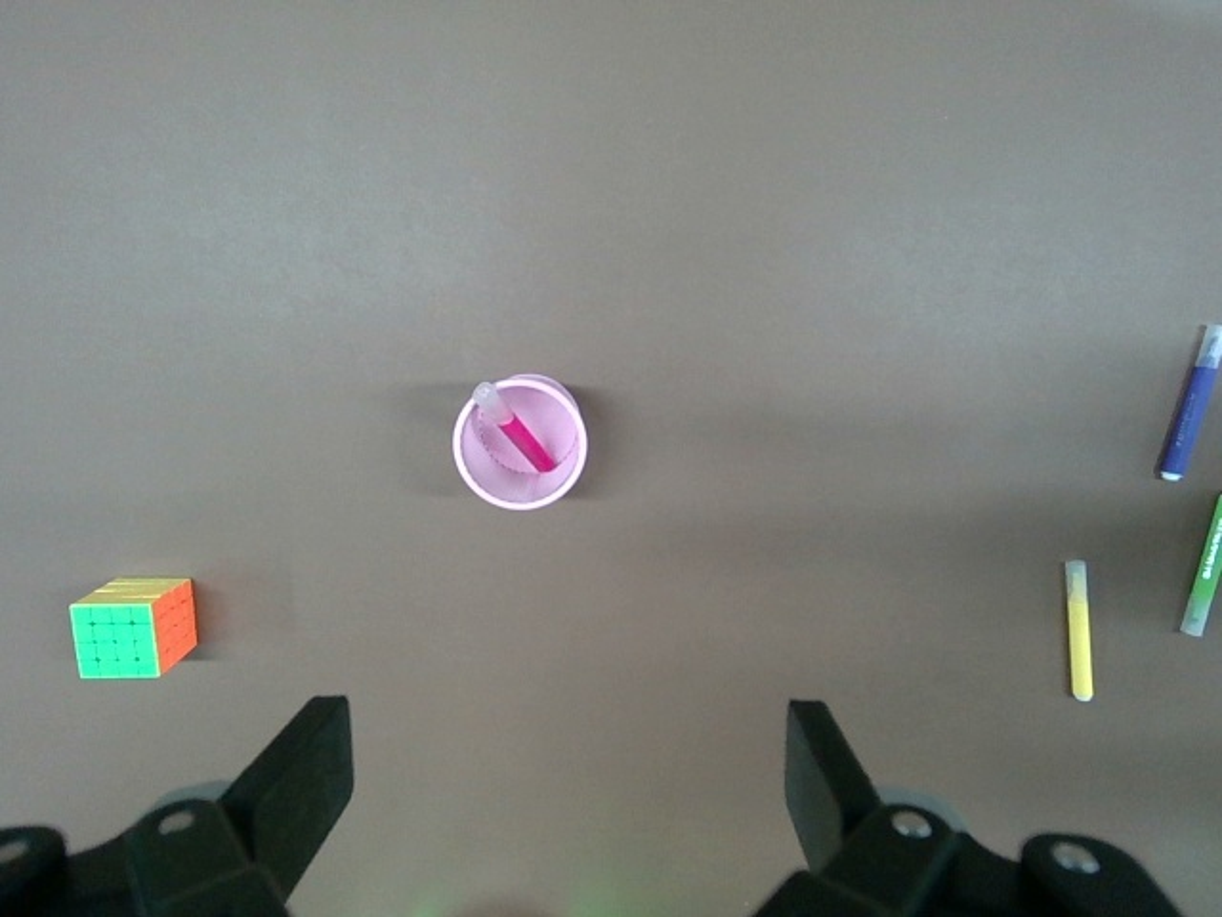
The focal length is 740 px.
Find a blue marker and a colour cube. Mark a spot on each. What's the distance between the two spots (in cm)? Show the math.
Blue marker: at (1194, 402), depth ≈ 61.4 cm
Colour cube: at (134, 629), depth ≈ 55.6 cm
Gap across the image ≈ 86.8 cm
Depth gap = 61.4 - 55.6 = 5.8 cm
Straight-line distance = √(gap across the image² + depth gap²) = √(86.8² + 5.8²) = 87.0 cm
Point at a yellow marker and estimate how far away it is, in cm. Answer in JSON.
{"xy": [1075, 568], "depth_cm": 64.2}
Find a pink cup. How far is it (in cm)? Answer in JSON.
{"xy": [493, 469], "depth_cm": 57.8}
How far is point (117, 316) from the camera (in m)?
0.568
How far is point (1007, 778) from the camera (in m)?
0.678
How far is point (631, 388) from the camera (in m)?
0.597
